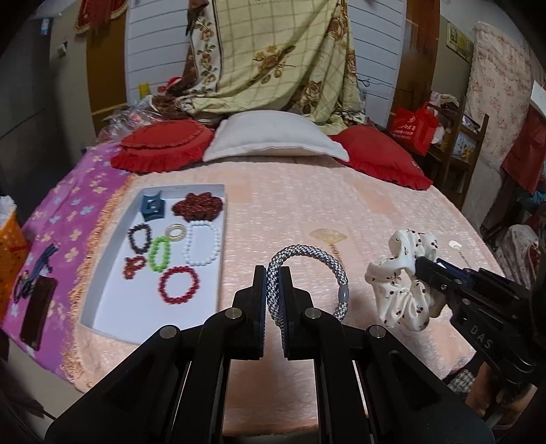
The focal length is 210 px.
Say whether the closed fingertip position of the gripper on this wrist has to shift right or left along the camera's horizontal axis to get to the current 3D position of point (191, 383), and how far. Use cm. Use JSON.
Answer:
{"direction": "left", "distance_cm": 2.3}

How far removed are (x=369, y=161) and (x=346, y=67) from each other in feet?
2.275

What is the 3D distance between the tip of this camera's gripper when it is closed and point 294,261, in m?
0.224

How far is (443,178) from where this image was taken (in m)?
0.949

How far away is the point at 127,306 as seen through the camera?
0.813 feet

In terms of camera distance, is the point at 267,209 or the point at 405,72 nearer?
the point at 267,209

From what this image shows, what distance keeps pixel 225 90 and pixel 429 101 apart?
1.314 metres

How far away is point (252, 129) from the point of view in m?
0.586

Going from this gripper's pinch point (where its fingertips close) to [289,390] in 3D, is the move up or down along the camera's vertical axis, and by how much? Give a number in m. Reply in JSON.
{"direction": "down", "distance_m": 0.166}

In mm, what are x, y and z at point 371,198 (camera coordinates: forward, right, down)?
(520, 274, -69)

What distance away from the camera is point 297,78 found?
83.0cm

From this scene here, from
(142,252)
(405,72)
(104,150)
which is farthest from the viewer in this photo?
(405,72)

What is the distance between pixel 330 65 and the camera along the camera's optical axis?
86.3 cm

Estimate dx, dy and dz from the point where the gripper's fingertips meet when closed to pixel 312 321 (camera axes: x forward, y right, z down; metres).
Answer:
(-0.056, 0.017, 0.003)

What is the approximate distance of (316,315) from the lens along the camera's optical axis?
77mm

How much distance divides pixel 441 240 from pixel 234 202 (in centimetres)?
53.6

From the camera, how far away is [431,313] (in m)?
0.128

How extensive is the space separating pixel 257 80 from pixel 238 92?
11.6cm

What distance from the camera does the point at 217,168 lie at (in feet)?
1.857

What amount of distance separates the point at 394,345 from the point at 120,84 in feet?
5.167

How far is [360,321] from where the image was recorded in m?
0.269

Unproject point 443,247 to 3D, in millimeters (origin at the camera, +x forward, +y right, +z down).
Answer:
(397, 438, 59)

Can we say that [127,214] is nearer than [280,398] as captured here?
No

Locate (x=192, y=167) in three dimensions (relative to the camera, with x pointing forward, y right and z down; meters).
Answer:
(0.565, -0.225, -0.164)

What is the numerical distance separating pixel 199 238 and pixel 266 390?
272mm

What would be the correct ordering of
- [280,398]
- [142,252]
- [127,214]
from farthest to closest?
[127,214]
[142,252]
[280,398]

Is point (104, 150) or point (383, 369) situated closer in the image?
point (383, 369)
